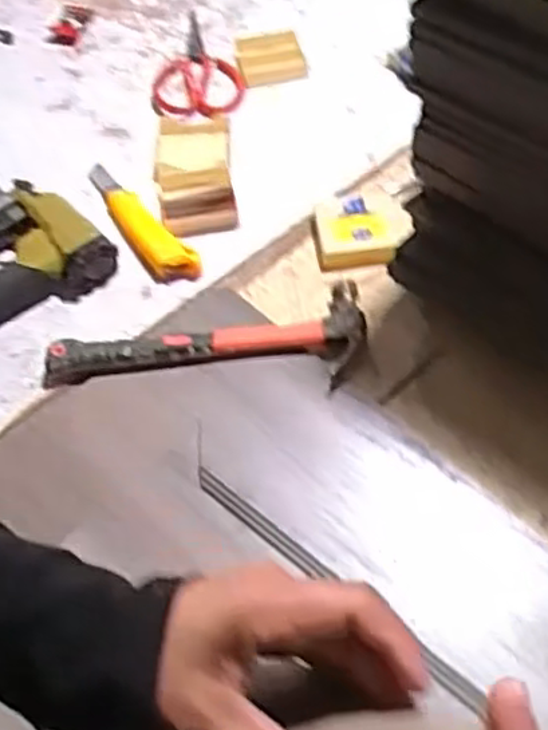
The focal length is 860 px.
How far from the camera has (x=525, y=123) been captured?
58.8 centimetres

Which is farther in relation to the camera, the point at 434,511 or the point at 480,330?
the point at 480,330

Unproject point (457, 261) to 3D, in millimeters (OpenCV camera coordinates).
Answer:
(151, -84, 704)

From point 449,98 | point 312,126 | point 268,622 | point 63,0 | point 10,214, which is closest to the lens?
point 268,622

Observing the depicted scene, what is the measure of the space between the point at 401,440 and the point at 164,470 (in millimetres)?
186

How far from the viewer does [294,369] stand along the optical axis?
717mm

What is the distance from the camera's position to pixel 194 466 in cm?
65.3

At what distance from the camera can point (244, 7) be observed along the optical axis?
100.8 cm

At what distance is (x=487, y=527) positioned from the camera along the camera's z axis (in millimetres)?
618

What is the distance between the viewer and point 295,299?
760mm

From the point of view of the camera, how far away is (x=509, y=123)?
1.963 feet

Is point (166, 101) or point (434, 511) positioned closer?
point (434, 511)

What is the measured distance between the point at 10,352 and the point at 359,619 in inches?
19.99

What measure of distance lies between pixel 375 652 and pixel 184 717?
0.250ft

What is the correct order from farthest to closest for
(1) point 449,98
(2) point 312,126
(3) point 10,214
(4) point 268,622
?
1. (2) point 312,126
2. (3) point 10,214
3. (1) point 449,98
4. (4) point 268,622

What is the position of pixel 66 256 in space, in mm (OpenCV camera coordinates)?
(-176, -91, 751)

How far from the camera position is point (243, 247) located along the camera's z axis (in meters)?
0.822

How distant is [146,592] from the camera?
350mm

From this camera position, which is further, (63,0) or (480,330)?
(63,0)

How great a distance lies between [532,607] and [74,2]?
2.758 feet

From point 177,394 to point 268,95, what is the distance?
391mm

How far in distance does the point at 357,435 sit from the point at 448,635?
166 millimetres

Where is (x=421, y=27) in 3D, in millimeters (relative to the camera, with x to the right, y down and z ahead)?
(98, -222, 577)
